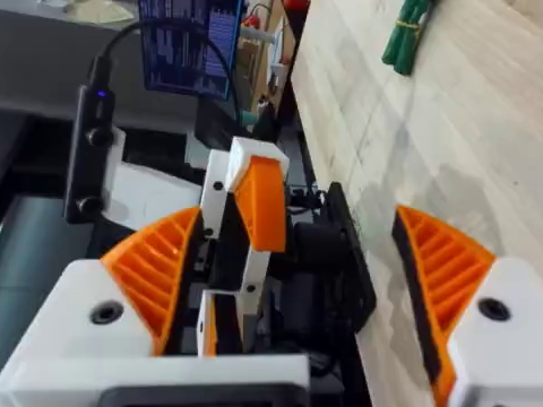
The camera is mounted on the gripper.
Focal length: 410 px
Point column 137, row 112 is how far from the camera, in centimeters? Round it. Format: JSON -> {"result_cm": 305}
What depth would a depth sensor at the camera report for point column 13, row 131, in centimeters? Round it. Format: JSON -> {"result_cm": 318}
What is the distance between point column 312, row 269 and point column 62, row 130, measured point to point, in centimeters? Round it. Format: JSON -> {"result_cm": 368}
Looking at this photo, is point column 293, row 39 farther from the camera than point column 479, row 345? Format: JSON -> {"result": true}
